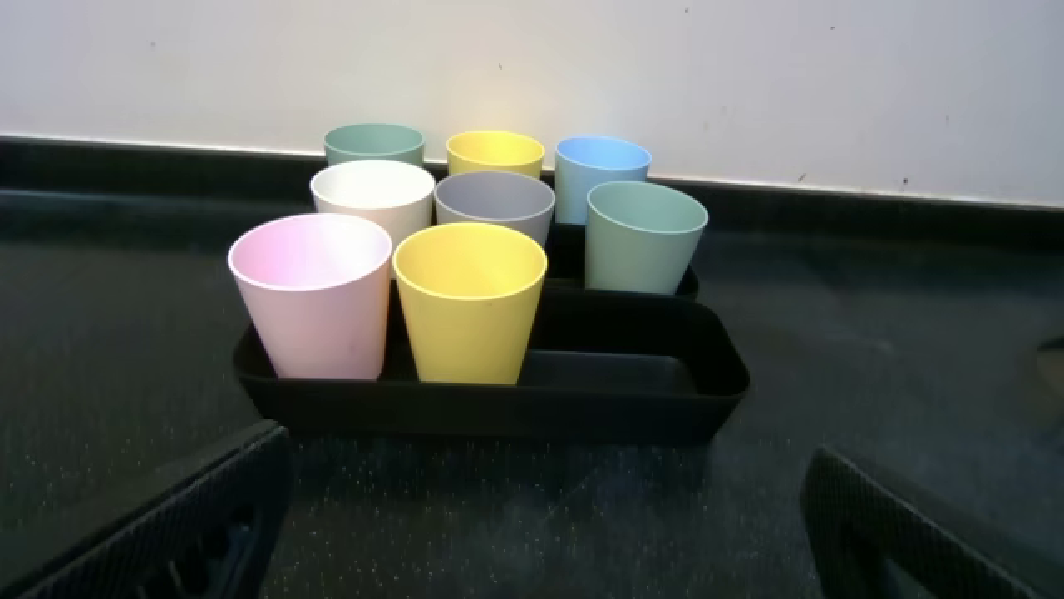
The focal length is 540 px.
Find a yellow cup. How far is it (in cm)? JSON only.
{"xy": [471, 265], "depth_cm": 29.6}
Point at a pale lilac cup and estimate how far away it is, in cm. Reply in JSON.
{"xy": [308, 260], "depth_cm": 28.9}
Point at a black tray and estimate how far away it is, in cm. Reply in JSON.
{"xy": [634, 373], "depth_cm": 33.4}
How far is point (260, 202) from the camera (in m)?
0.49
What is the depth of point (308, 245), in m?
0.29
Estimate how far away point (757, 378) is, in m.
0.34
